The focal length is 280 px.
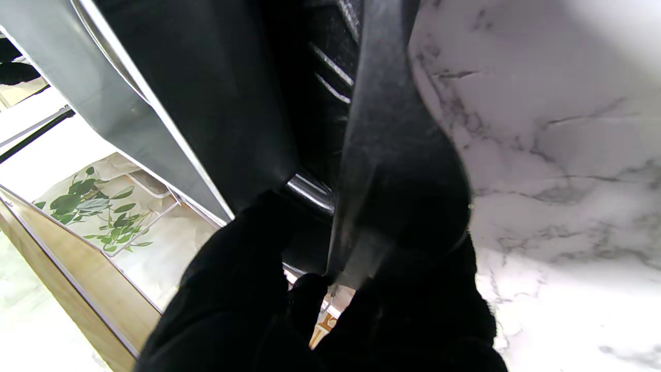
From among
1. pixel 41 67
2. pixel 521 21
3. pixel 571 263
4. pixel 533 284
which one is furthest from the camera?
pixel 41 67

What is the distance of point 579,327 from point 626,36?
148mm

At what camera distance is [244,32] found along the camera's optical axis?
12.3 centimetres

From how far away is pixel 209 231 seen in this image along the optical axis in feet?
2.705

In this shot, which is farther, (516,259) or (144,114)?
(144,114)

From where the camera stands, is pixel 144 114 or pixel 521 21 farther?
pixel 144 114

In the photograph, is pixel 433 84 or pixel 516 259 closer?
pixel 433 84

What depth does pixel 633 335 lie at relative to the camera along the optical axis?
130mm

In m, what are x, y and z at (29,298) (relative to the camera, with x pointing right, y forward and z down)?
(-0.722, 0.675, 0.247)

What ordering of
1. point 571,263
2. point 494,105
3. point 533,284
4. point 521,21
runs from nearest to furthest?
point 521,21, point 494,105, point 571,263, point 533,284

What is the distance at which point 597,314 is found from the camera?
0.442 ft

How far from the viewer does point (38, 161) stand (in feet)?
3.031

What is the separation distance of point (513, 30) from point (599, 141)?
0.045 metres

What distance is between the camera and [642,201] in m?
0.091

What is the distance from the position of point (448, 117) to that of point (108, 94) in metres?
0.341

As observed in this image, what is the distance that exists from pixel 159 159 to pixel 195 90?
0.165 meters

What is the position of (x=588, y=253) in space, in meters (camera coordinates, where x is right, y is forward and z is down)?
(0.110, 0.116, 0.023)

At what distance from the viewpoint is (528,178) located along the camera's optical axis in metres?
0.111

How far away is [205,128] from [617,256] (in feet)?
0.558

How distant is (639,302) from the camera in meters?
0.116

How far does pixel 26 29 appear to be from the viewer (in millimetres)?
240

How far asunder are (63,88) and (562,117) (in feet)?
1.276

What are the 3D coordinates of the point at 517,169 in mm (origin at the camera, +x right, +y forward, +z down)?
(77, 111, -11)
